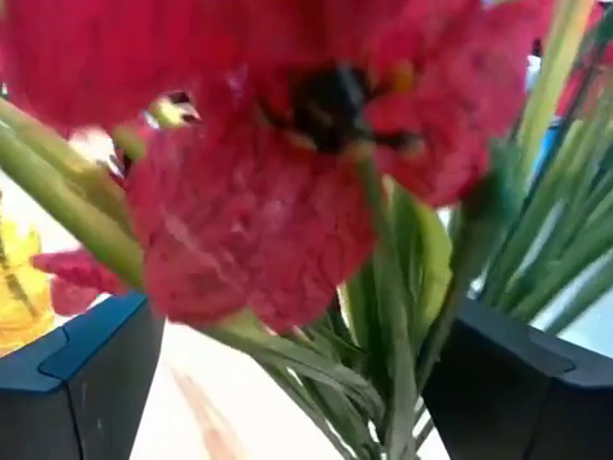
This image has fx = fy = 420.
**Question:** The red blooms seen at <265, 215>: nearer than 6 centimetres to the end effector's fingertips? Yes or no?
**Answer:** Yes.

